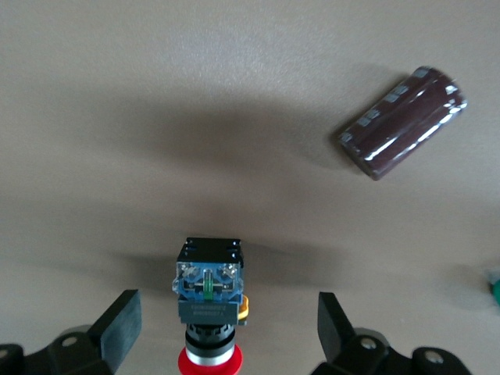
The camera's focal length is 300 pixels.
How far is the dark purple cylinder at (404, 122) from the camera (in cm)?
14.0
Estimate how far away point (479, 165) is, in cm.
16.9
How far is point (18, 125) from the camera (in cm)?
15.8
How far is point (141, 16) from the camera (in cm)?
14.5
